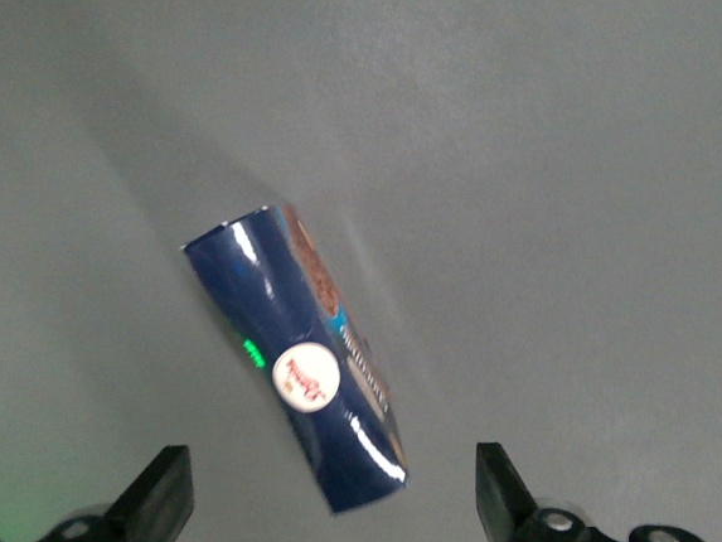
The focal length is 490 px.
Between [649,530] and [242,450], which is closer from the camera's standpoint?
[649,530]

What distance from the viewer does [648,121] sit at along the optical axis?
0.33 metres

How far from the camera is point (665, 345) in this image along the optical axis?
363 millimetres

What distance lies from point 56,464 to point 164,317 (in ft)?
0.48

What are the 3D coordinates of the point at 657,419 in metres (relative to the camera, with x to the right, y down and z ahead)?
(0.230, 0.115, 0.372)

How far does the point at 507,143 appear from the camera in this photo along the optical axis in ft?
1.08

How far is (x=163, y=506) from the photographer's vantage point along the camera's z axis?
0.417ft

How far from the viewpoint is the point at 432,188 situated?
1.086 ft

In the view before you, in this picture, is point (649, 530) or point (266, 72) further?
point (266, 72)

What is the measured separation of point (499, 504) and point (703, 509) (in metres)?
0.39

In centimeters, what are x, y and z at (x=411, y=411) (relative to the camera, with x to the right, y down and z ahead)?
(3.7, 10.5, 35.9)

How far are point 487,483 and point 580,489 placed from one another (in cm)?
30.5

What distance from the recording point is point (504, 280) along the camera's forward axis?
1.142 ft

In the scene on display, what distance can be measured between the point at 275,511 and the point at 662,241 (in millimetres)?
356

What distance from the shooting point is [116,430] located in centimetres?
36.2

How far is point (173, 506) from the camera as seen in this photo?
0.439ft

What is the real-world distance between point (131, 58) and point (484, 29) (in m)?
0.22

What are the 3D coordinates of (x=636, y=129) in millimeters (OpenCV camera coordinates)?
(187, -96, 331)

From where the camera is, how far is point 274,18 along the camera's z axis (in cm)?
30.9

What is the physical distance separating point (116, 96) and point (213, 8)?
0.08m

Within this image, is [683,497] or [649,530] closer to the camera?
[649,530]
